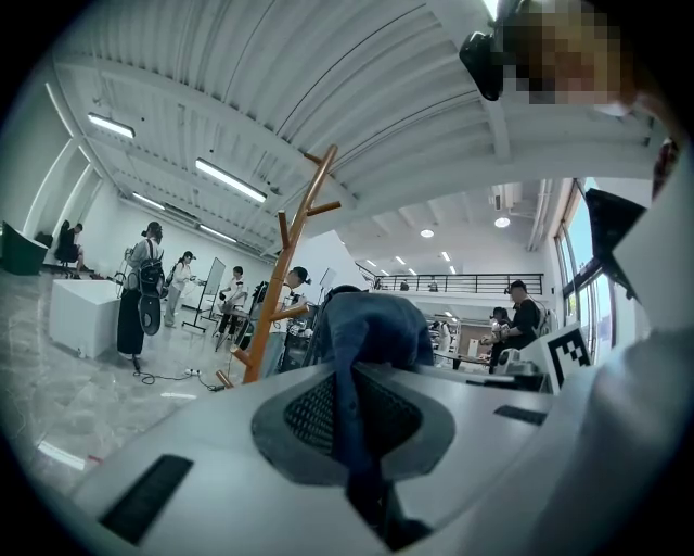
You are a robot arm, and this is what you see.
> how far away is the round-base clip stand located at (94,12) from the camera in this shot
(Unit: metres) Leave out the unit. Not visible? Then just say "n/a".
n/a
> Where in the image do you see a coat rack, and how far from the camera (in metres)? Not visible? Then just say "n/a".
(280,274), 0.36 m
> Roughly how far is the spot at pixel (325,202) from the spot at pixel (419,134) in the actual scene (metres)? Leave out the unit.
1.76
